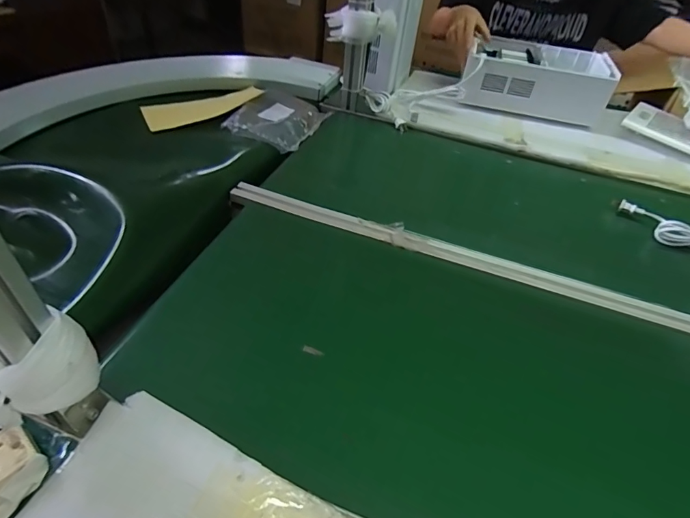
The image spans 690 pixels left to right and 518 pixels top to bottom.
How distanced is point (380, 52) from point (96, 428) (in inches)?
39.92

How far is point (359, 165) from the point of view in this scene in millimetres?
1063

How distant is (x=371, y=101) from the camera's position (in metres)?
1.067

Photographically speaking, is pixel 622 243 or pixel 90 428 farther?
pixel 622 243

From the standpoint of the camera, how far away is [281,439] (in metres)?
0.548

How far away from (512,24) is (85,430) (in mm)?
1493

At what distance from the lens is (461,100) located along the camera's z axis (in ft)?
3.567

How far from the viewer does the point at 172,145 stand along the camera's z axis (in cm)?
88.7

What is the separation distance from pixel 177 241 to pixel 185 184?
0.106 meters

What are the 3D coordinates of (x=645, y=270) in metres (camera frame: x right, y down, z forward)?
(0.584, 0.022, 0.830)

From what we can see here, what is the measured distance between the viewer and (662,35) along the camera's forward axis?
121.0 centimetres

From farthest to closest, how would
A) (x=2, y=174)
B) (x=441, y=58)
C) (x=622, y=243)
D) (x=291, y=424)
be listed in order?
(x=441, y=58), (x=622, y=243), (x=2, y=174), (x=291, y=424)

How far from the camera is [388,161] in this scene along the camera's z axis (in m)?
1.043

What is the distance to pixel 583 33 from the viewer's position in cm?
130.7

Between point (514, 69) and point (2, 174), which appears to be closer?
point (2, 174)

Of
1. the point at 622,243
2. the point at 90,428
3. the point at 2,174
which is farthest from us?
the point at 622,243

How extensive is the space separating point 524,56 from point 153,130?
96.9 centimetres

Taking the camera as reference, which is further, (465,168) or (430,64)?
(430,64)

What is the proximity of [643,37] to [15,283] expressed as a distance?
1.590 m

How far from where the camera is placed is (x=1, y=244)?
0.310 meters

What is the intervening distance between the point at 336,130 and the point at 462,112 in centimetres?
33.2

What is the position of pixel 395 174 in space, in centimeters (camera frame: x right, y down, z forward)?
(12.5, -20.7, 104.8)

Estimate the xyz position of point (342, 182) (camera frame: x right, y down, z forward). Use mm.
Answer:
(-6, -192, 1069)
